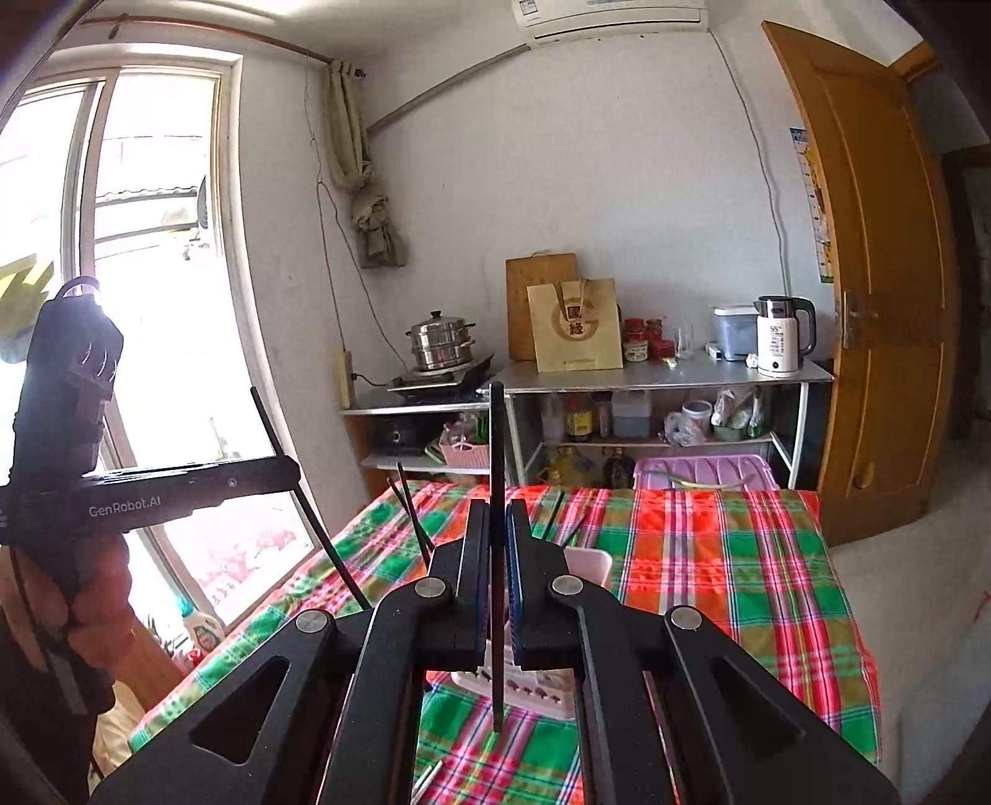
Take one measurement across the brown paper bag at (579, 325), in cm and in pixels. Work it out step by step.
Actual size ~ 30.0 cm
Edges: (533, 331), (618, 321)
Size in pixels = sqrt((618 - 533)**2 + (331 - 321)**2) = 86 px
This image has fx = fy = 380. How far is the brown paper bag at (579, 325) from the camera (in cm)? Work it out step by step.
Depth = focal length * actual size / size in pixels = 380 * 30.0 / 86 = 132.6 cm
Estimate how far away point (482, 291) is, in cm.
164.9
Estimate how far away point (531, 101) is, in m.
1.239
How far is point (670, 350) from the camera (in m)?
1.332
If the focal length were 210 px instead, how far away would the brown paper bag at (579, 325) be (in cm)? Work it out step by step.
Depth = focal length * actual size / size in pixels = 210 * 30.0 / 86 = 73.3 cm
